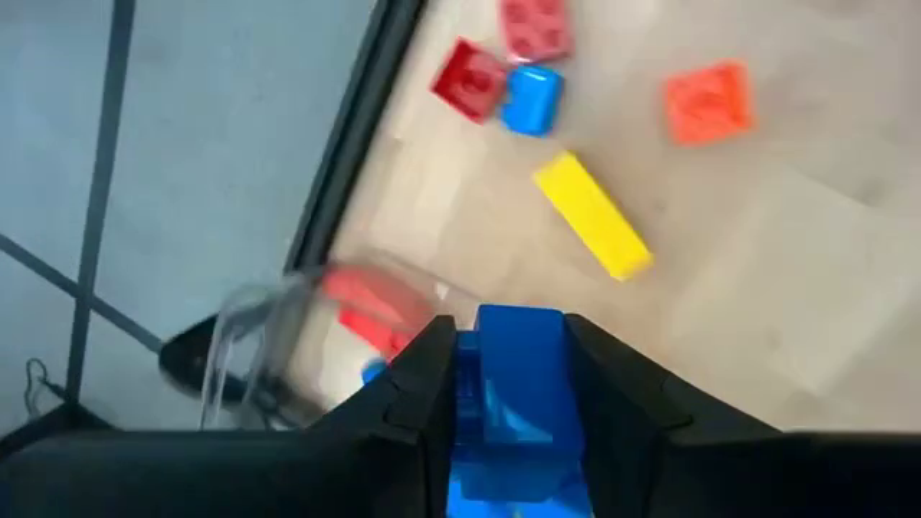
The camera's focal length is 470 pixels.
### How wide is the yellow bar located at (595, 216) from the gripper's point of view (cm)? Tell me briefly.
Roughly 2.5cm.

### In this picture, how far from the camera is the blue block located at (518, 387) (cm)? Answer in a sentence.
I'd say 8.7cm.

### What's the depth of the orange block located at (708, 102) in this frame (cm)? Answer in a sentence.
That's 21.8cm.

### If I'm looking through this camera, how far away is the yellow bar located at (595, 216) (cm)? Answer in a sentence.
The camera is 25.1cm from the yellow bar located at (595, 216).

